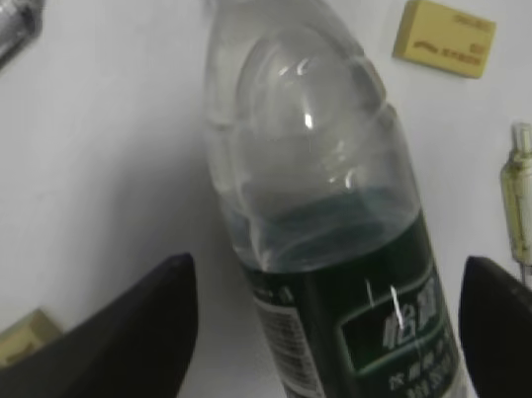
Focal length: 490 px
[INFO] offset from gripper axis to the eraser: Right by 2 inches and up by 2 inches.
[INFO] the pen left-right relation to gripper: Right.
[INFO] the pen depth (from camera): 8 inches.
